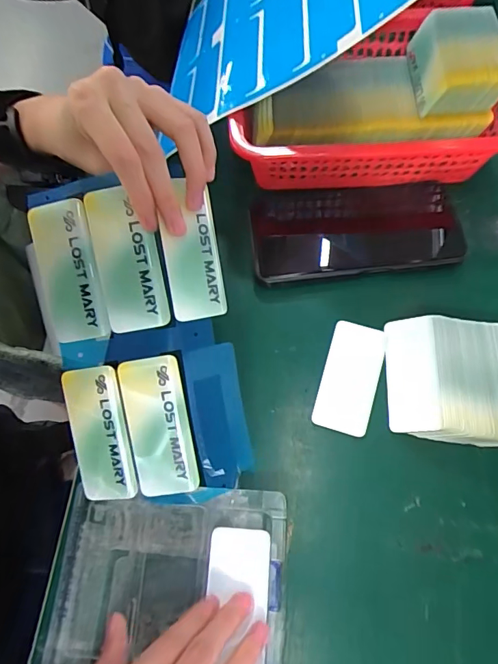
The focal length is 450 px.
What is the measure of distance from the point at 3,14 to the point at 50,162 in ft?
3.064

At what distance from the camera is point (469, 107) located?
1.203 ft

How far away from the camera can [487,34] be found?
357 millimetres

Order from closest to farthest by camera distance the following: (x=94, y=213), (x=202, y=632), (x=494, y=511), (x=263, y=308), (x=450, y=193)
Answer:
(x=202, y=632) < (x=94, y=213) < (x=494, y=511) < (x=263, y=308) < (x=450, y=193)

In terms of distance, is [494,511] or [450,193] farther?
[450,193]

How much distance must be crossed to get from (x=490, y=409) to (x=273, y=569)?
170 mm

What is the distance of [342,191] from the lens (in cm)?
39.0

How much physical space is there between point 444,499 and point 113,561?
0.217m

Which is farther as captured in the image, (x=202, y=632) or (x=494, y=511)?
(x=494, y=511)

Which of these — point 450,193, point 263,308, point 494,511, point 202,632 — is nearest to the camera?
point 202,632

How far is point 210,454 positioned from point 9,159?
249 mm

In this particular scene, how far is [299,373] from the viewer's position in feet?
1.072

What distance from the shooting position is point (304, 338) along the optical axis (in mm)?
337

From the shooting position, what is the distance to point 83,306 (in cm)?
27.3

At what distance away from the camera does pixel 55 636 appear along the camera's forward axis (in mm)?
265

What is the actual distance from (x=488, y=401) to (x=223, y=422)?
6.81 inches

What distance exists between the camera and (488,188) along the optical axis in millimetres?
393

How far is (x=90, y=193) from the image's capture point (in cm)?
25.9

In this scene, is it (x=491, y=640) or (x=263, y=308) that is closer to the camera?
(x=491, y=640)

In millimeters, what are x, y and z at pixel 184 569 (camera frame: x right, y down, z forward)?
(-40, 148, 276)

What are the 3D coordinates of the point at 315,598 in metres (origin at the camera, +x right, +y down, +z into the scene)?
(0.041, 0.164, 0.273)

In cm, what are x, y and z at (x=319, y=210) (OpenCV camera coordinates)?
(6.5, -11.1, 41.2)

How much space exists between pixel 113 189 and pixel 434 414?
0.246 m
